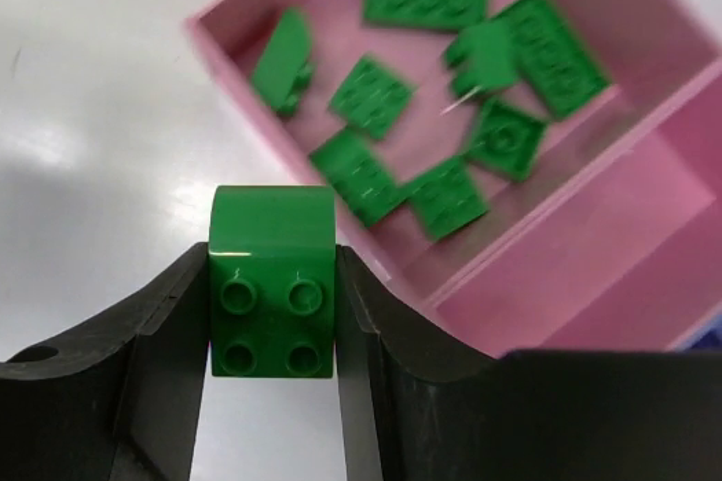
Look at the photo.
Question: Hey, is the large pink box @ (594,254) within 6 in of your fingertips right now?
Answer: Nope.

